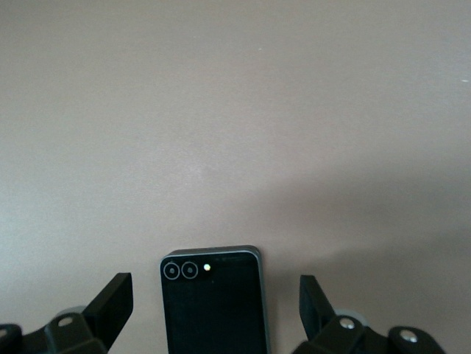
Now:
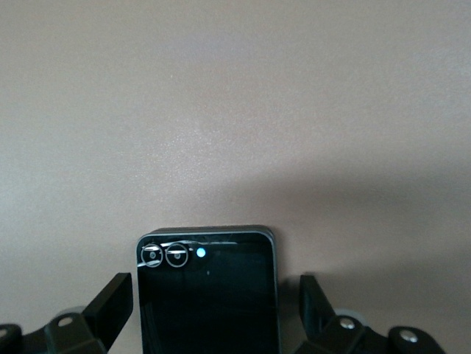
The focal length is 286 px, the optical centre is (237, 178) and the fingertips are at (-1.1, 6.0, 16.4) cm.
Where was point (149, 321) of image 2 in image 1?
[172, 328]
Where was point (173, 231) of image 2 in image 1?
[186, 252]
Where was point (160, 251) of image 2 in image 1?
[178, 268]
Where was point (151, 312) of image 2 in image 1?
[173, 319]
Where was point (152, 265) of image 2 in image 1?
[172, 278]
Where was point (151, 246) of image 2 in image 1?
[170, 264]
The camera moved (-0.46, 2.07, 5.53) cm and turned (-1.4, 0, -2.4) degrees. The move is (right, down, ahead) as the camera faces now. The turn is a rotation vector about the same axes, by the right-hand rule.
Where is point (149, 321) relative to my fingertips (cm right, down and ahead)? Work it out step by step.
Same point in image 1: (172, 328)
Lens distortion: small
With the camera's turn undone = (172, 328) rotated by (1.4, 0, 2.4) degrees = (167, 316)
Parallax in x = 167 - 149 = 18 px
Pixels from centre = 167 - 237 = -70 px
Depth = (focal length * move right - pixels from centre * move ahead) / parallax = (286 * (-0.46) - (-70) * 5.53) / 18 = (-131.56 - (-387.1)) / 18 = 255.54 / 18 = 14.2 cm
Right of the camera = (x - centre x) * depth / focal length = (149 - 237) * 14.2 / 286 = -4.4 cm
Down from the camera = (y - centre y) * depth / focal length = (321 - 178) * 14.2 / 286 = 7.1 cm
Offset = (right, down, depth) - fingertips = (-4.4, 7.1, 14.2) - (-1.1, 6.0, 16.4) = (-3.3, 1.1, -2.2) cm
Between the fingers? maybe
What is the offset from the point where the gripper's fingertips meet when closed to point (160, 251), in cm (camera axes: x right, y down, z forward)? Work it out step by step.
Same point in image 1: (178, 268)
Lens distortion: small
With the camera's turn undone = (178, 268) rotated by (1.4, 0, 2.4) degrees = (175, 258)
Parallax in x = 175 - 160 = 15 px
Pixels from centre = 175 - 237 = -62 px
Depth = (focal length * move right - pixels from centre * move ahead) / parallax = (286 * (-0.46) - (-62) * 5.53) / 15 = (-131.56 - (-342.86)) / 15 = 211.3 / 15 = 14.1 cm
Right of the camera = (x - centre x) * depth / focal length = (160 - 237) * 14.1 / 286 = -3.8 cm
Down from the camera = (y - centre y) * depth / focal length = (251 - 178) * 14.1 / 286 = 3.6 cm
Offset = (right, down, depth) - fingertips = (-3.8, 3.6, 14.1) - (-1.1, 6.0, 16.4) = (-2.7, -2.4, -2.3) cm
Between the fingers? no
